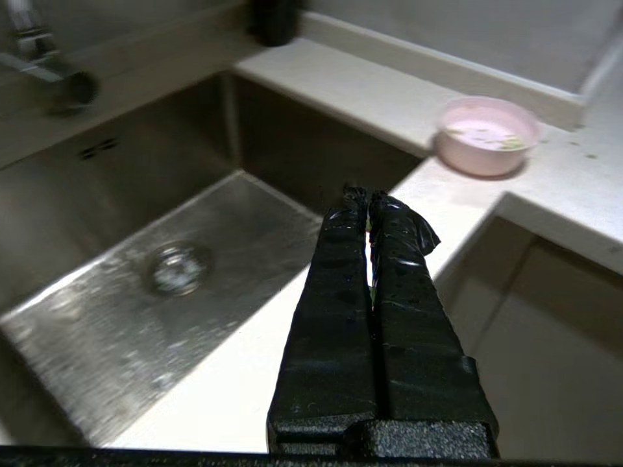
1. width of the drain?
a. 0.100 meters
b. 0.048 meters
a
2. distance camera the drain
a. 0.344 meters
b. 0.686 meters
b
